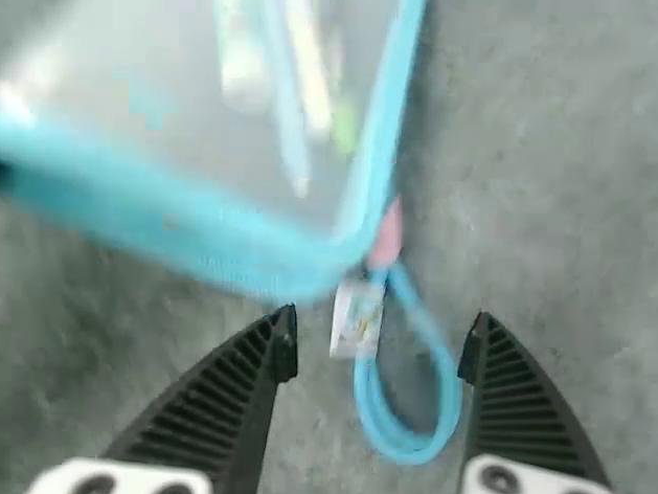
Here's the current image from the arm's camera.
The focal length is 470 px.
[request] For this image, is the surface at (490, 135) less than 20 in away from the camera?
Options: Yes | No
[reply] Yes
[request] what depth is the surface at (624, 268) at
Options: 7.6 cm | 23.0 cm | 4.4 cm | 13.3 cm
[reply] 23.0 cm
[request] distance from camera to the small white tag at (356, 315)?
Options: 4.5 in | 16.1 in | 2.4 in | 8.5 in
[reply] 8.5 in
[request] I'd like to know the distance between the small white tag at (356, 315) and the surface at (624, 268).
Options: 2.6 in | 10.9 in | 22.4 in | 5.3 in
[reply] 5.3 in
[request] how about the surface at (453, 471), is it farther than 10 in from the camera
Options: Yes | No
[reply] No
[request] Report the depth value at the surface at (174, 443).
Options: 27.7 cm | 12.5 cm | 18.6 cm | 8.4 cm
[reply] 8.4 cm
